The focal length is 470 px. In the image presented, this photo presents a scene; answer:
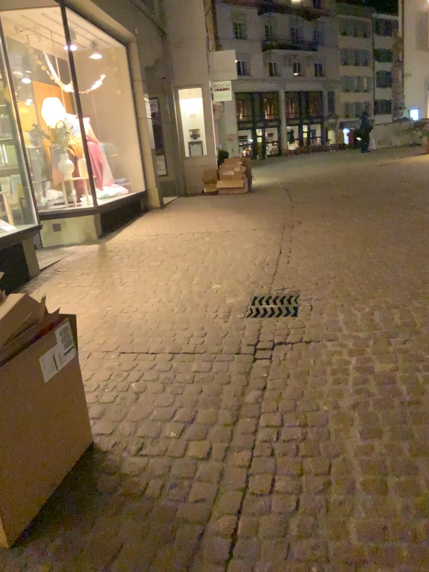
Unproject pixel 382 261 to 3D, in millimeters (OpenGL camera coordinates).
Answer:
(1451, 157, -4078)

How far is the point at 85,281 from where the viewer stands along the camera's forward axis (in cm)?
446

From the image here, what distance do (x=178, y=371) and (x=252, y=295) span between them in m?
1.21

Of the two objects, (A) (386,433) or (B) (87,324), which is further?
(B) (87,324)

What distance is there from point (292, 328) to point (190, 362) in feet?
2.38

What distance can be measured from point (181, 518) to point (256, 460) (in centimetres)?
40

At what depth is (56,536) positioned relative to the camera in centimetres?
167

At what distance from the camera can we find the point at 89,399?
245cm

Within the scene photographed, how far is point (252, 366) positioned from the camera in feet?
8.77

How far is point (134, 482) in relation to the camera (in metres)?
1.89

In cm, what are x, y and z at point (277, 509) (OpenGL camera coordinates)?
(23, -82, -168)

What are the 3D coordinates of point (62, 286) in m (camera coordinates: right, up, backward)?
(-1.39, -0.06, -4.38)

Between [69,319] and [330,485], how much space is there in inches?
47.7

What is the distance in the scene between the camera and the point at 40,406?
1.75 m

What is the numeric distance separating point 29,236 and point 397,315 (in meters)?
3.37

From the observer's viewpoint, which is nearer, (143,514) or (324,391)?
(143,514)

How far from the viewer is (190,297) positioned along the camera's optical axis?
381 centimetres

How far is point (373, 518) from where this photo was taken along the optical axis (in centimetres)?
157

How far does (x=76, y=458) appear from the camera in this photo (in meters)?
2.02

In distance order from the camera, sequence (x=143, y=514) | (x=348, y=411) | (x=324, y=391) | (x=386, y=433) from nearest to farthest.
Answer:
(x=143, y=514) → (x=386, y=433) → (x=348, y=411) → (x=324, y=391)

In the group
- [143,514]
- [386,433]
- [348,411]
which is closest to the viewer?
[143,514]

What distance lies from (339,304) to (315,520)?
6.29 ft

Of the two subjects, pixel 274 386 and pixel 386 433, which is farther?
pixel 274 386
